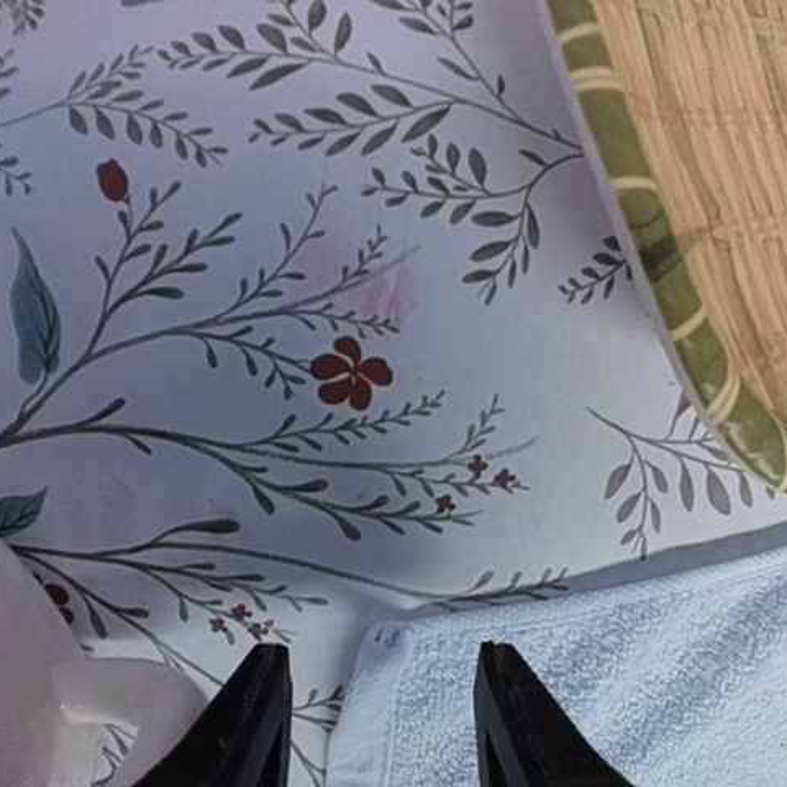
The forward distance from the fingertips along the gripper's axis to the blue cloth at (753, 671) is 0.015 metres.
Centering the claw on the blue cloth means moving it 0.110 metres right and 0.044 metres down.
